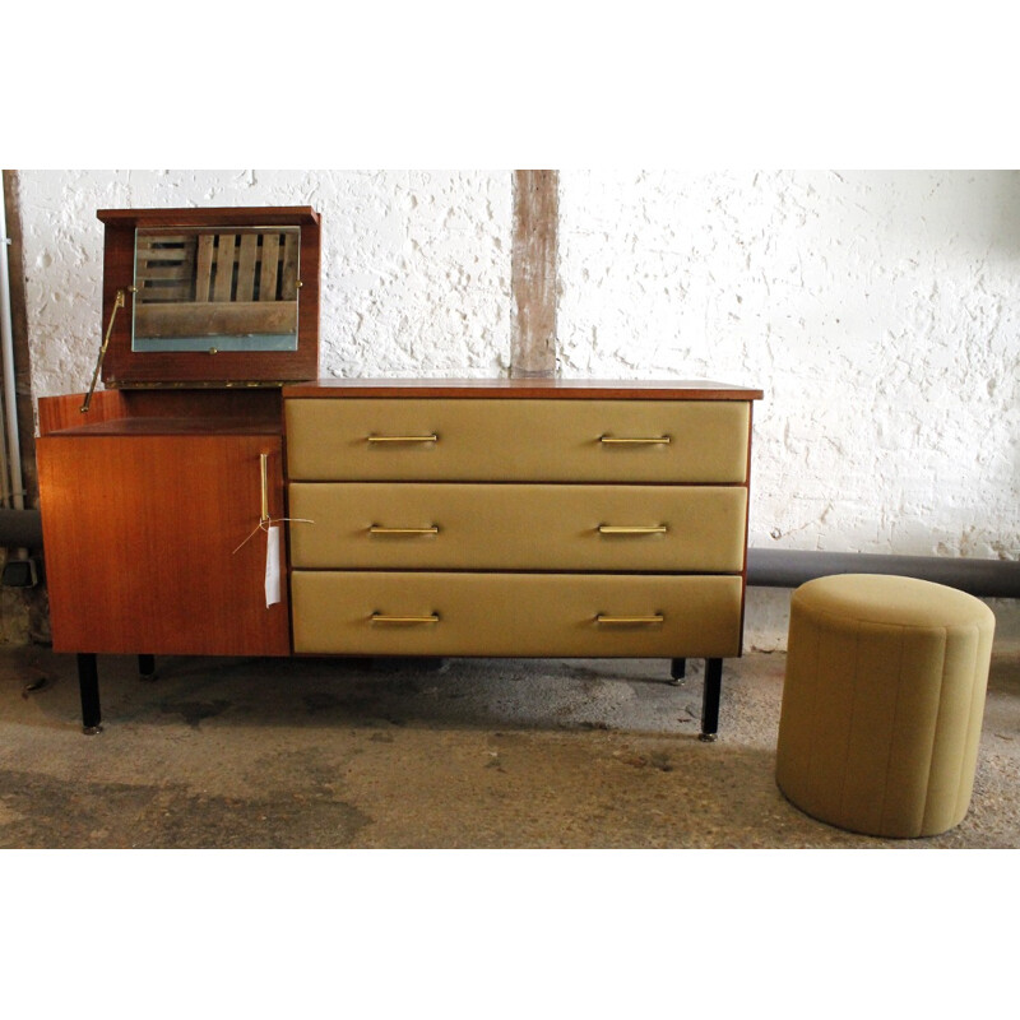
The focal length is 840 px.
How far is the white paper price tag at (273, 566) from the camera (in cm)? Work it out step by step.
Endpoints: (272, 525), (272, 605)
Real span ≈ 21.2 cm
Span in pixels = 605 - 525 = 80 px
Distance from the camera = focal length * real span / span in pixels = 840 * 21.2 / 80 = 222.6 cm
